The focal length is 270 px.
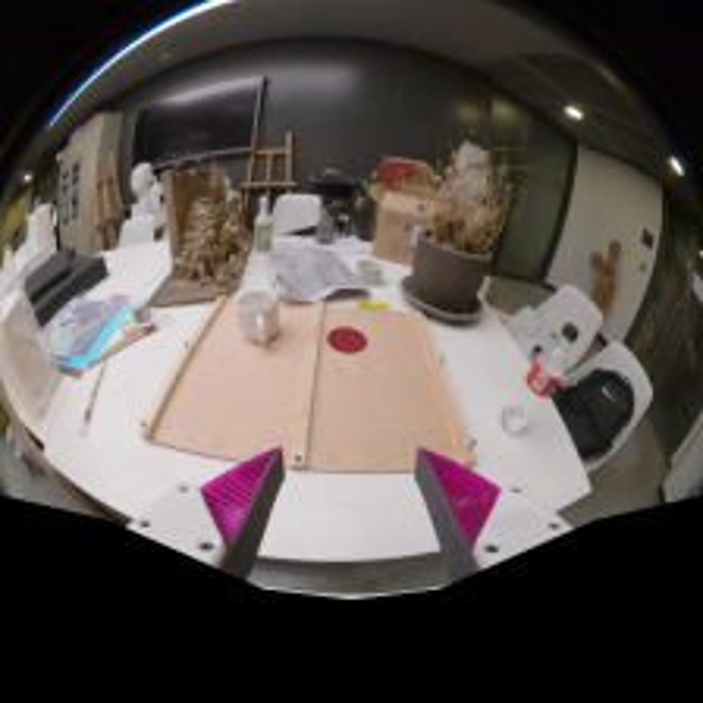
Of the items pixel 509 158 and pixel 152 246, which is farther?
pixel 509 158

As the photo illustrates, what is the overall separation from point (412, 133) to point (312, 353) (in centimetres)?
257.8

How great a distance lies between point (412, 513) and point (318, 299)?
551mm

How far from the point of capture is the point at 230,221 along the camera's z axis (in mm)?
737

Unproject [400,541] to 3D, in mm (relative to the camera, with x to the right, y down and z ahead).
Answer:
(63, 255, 296)

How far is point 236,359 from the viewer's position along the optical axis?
1.718ft

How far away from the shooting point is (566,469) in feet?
1.243

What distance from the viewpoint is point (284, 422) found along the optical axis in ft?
1.406

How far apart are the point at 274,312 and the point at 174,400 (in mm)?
269

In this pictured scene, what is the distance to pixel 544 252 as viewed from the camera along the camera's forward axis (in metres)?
3.015

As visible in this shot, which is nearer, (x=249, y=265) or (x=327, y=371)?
(x=327, y=371)

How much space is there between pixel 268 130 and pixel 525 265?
3.569 metres

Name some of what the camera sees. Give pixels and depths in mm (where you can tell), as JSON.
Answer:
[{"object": "dark pot", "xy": [450, 277], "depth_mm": 661}, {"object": "big white table", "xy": [346, 519], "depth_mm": 317}, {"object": "red can", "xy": [541, 378], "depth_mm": 370}, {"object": "cup", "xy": [258, 318], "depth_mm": 506}, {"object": "pencil", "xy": [92, 403]}, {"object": "white chair", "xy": [632, 365]}]

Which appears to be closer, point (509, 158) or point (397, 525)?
point (397, 525)

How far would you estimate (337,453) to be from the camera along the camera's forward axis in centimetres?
39.7

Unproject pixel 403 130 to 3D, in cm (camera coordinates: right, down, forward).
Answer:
(47.2, -207.0, 191.4)

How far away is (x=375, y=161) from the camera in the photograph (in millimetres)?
2123

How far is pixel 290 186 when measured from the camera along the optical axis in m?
2.196
